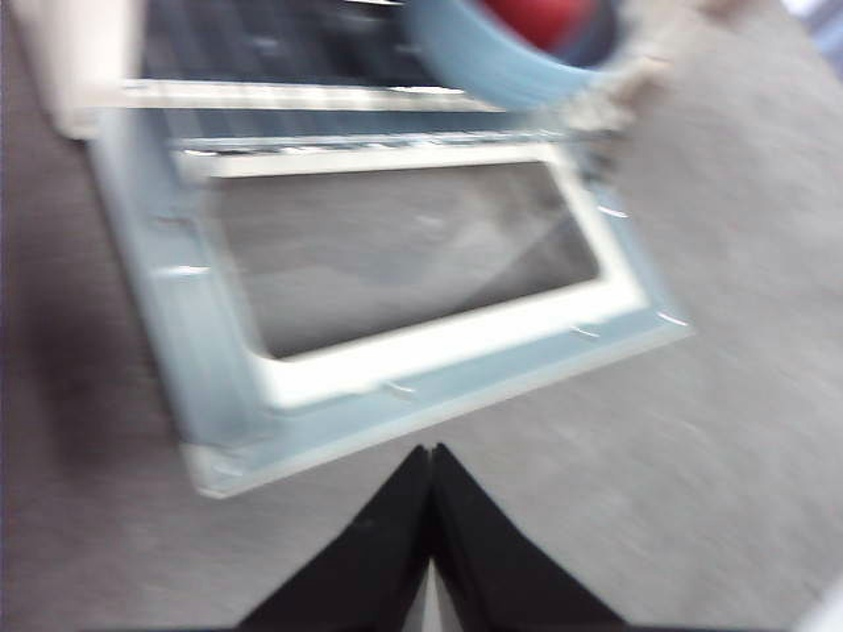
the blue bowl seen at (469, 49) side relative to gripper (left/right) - Right
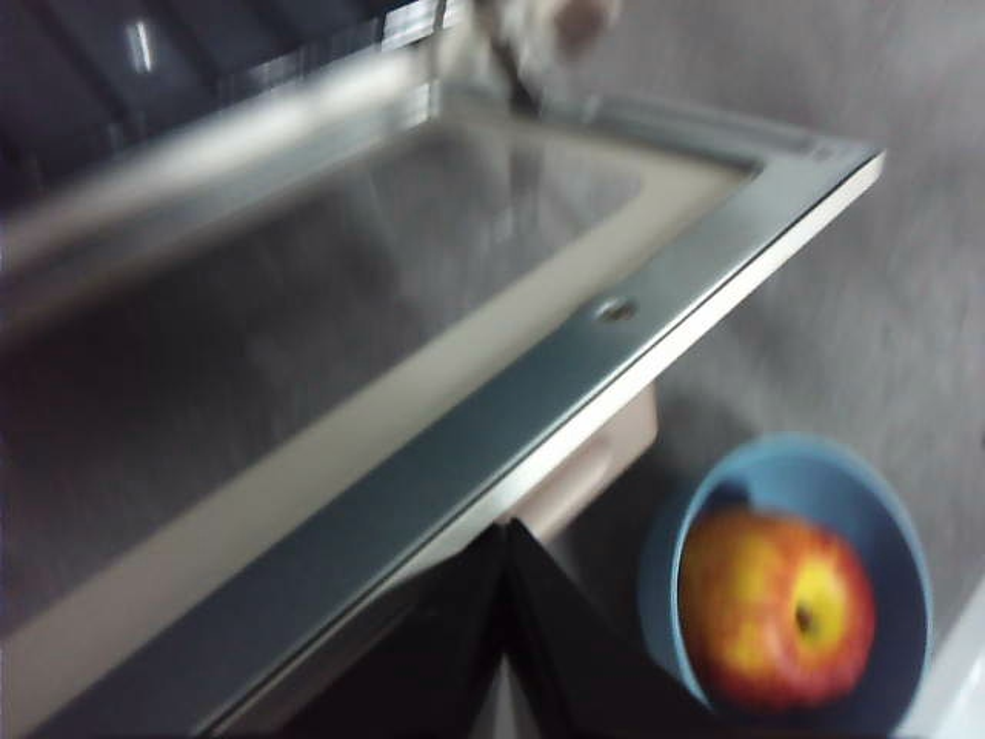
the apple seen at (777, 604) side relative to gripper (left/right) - Right
